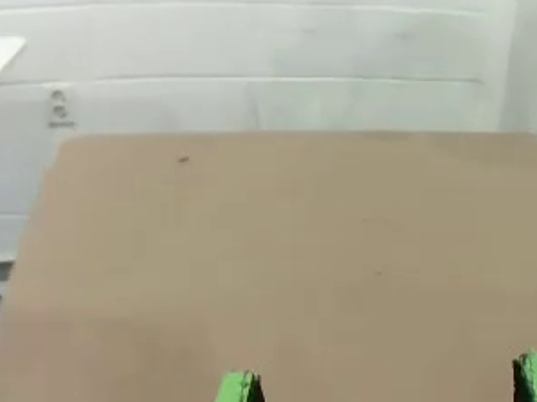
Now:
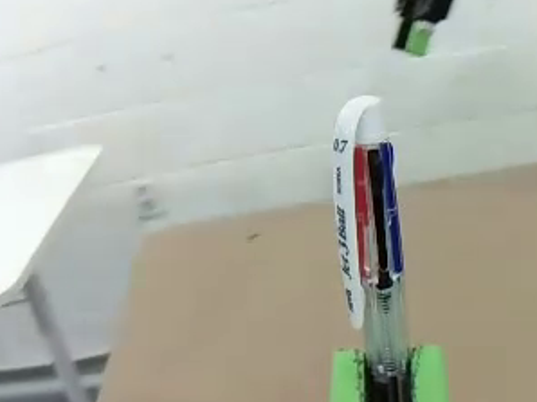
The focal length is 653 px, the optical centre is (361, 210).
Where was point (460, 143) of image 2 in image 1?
[392, 100]
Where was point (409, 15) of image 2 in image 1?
out of view
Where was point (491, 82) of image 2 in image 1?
[435, 44]
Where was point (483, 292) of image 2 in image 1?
[434, 260]
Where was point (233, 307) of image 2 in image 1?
[153, 234]
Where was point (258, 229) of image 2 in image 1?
[188, 152]
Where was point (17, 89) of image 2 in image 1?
out of view
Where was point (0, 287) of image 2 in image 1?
out of view
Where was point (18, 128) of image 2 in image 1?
out of view
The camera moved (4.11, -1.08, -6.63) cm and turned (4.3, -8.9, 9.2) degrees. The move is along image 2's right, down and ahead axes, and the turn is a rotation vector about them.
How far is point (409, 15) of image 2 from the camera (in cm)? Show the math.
In image 1: out of view, so can't triangulate
Depth by eye: about 71.1 cm
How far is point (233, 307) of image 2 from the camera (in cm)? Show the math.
In image 1: (153, 234)
Lens distortion: too large to triangulate
Depth by eye: about 62.4 cm
